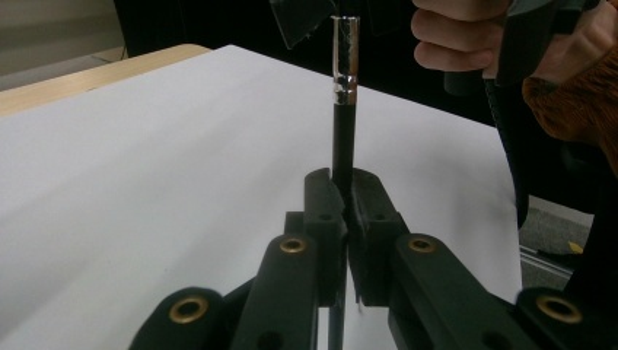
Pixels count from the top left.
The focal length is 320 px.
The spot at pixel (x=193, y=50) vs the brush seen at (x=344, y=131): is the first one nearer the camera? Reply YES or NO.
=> NO
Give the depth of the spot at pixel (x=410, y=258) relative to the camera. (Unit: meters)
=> approx. 0.066 metres
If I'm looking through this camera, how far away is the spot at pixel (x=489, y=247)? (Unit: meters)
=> approx. 0.275 metres
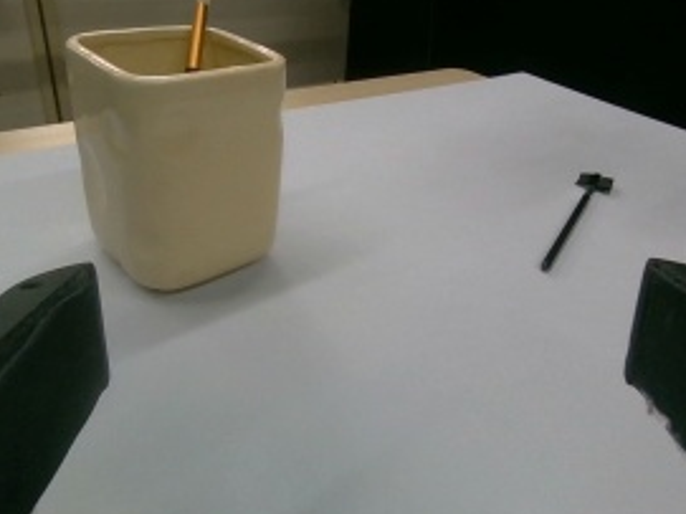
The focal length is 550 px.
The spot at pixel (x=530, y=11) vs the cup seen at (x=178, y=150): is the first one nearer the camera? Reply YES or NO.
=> NO
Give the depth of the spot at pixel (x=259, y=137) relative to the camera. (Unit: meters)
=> approx. 0.254 metres
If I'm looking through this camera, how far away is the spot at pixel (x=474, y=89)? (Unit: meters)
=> approx. 0.617 metres
